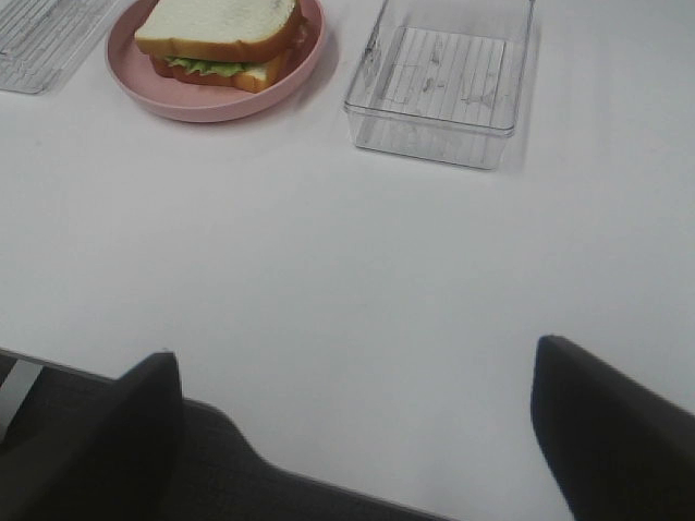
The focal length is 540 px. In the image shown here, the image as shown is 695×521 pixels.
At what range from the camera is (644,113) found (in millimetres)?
459

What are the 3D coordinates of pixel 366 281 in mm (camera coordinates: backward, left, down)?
(-386, -14, 15)

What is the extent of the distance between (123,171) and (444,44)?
318 mm

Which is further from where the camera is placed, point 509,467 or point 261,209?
point 261,209

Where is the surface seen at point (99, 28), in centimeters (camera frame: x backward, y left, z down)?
(-56.0, 25.6, -23.9)

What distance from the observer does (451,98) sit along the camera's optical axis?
0.482 m

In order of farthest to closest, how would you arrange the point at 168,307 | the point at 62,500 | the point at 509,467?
the point at 168,307 → the point at 509,467 → the point at 62,500

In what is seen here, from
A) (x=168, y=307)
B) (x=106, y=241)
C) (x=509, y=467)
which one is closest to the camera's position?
(x=509, y=467)

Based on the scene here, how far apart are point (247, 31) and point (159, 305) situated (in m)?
0.241

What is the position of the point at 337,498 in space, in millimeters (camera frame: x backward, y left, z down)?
(-315, 6, 134)

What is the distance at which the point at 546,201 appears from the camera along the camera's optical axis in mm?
416

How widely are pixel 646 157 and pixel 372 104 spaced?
22.8cm

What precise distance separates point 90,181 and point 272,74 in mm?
178

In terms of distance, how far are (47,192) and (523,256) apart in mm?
376

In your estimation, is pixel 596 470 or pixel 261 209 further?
pixel 261 209

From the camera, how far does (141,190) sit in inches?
17.32

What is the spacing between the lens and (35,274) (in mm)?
404

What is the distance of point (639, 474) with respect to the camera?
8.3cm

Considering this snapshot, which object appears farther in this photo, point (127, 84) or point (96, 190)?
point (127, 84)

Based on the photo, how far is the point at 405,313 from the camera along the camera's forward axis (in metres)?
0.372

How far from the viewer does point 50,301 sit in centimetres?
39.1

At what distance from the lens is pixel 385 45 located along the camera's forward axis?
511 millimetres

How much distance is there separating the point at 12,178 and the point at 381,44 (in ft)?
1.114
